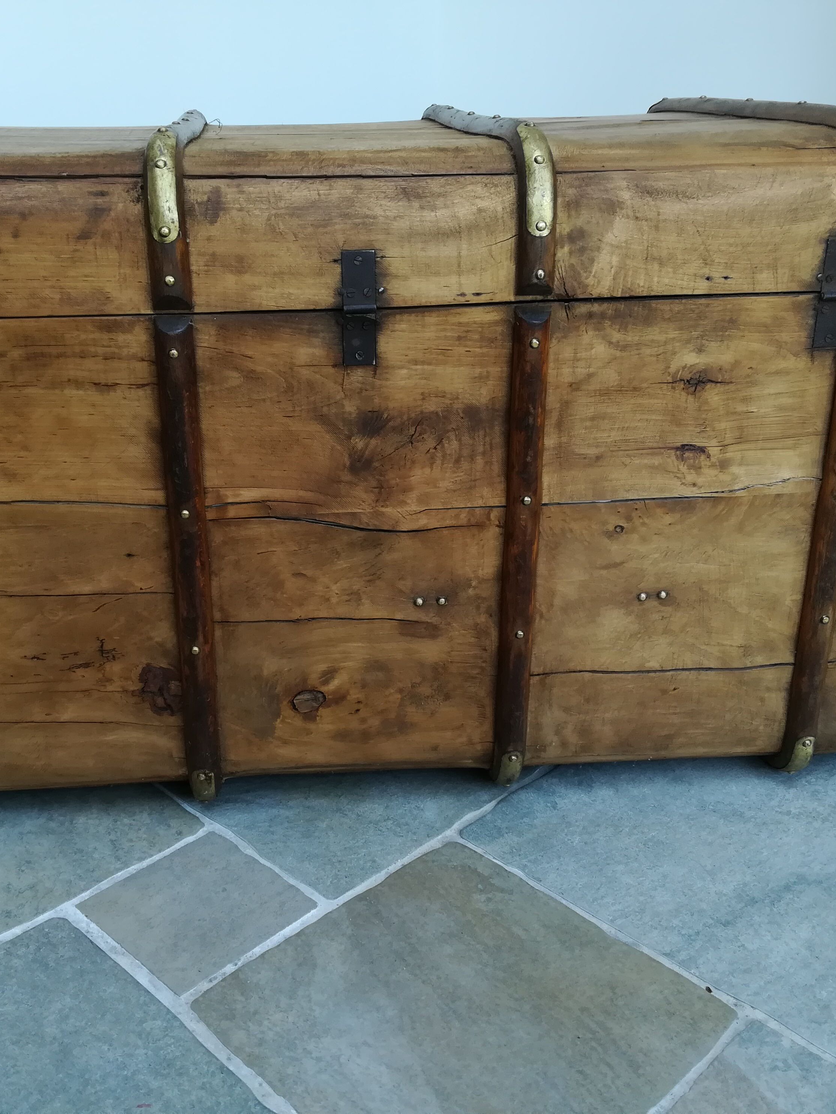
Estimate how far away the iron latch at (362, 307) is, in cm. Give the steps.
Edge pixels: (359, 249), (362, 365)
Physical size ≈ 9.8 cm
Apparent size = √((362 - 359)² + (365 - 249)²) = 116 px
Focal length ≈ 1120 px
Depth = focal length × physical size / apparent size = 1120 × 9.8 / 116 = 94.6 cm
